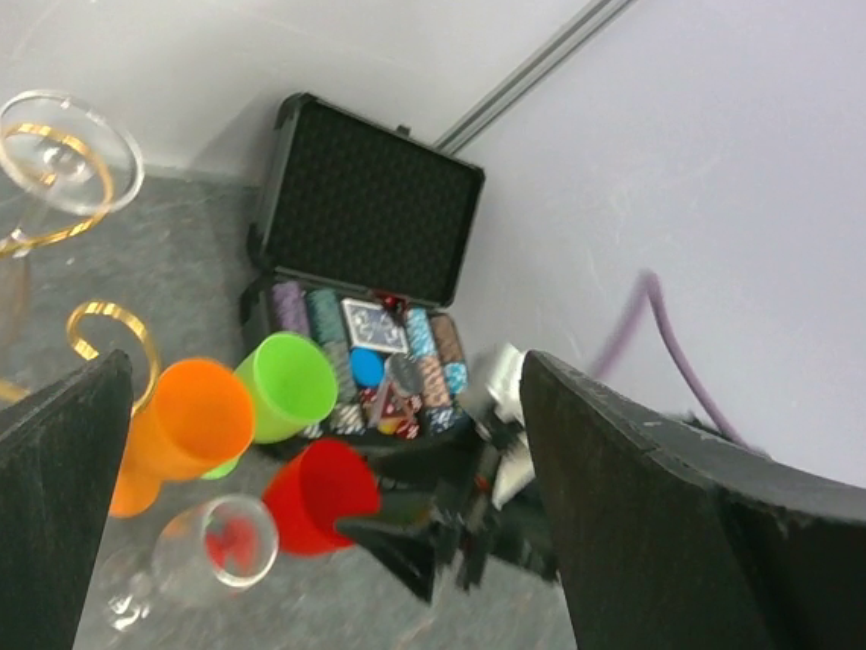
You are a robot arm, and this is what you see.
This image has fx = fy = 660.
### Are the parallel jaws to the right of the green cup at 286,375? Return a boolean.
true

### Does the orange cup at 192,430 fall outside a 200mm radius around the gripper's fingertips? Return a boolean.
true

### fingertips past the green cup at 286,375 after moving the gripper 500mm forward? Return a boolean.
true

